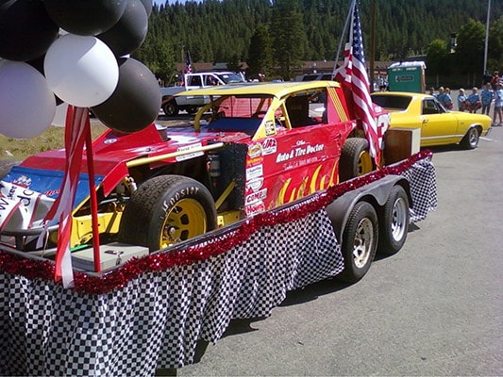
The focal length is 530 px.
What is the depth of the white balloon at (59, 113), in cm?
324.8
